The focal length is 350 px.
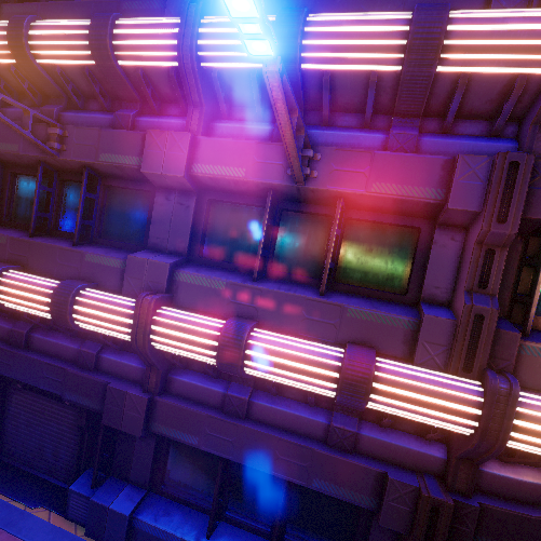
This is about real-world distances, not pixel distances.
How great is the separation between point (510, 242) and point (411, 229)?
1446mm

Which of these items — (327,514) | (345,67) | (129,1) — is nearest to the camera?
(345,67)

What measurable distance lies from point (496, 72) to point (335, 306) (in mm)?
3715

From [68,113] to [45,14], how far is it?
1896mm

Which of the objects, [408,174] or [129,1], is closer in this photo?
[408,174]

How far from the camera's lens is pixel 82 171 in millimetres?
7091

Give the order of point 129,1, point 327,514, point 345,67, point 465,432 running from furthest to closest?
point 129,1 → point 327,514 → point 345,67 → point 465,432

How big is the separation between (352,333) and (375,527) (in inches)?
129

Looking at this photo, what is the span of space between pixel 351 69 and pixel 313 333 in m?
3.92

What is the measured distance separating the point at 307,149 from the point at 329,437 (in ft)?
15.1

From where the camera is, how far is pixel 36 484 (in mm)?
7267

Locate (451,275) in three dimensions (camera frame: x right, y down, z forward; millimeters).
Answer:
(2764, 98, 5389)

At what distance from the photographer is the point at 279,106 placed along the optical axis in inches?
152

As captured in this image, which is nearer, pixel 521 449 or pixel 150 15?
pixel 521 449

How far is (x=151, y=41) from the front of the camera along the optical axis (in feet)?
18.6

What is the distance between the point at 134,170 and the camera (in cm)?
644

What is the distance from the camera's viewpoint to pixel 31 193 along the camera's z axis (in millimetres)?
7832

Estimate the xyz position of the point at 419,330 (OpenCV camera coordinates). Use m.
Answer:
(2.13, 0.88, 5.01)

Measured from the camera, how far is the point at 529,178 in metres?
4.56

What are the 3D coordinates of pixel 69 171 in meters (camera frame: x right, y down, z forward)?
(-4.26, -2.08, 7.26)

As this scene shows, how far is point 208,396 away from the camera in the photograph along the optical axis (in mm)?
6177

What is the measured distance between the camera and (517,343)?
183 inches

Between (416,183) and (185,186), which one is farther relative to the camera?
(185,186)
